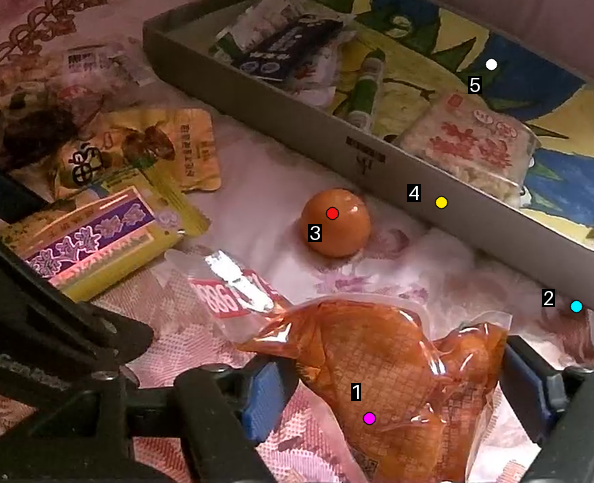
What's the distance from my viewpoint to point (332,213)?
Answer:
Roughly 242 mm from the viewpoint.
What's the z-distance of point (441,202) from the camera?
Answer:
Around 253 mm.
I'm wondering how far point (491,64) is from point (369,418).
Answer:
They're about 386 mm apart.
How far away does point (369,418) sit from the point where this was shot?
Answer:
It's about 115 mm away.
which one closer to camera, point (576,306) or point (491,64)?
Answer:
Pretty sure it's point (576,306).
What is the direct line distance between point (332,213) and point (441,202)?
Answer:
I'd say 58 mm.
